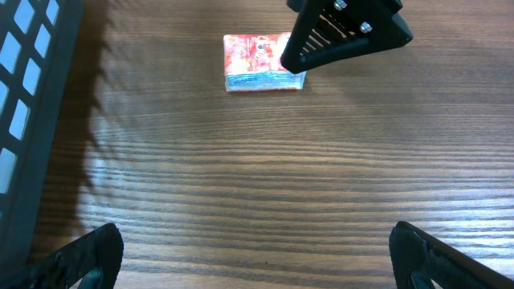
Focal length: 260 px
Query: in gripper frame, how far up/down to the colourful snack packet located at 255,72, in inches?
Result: up: 1
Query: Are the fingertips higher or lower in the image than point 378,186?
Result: lower
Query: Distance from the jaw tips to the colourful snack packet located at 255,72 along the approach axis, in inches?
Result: 7
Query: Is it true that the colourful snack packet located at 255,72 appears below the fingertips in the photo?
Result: no
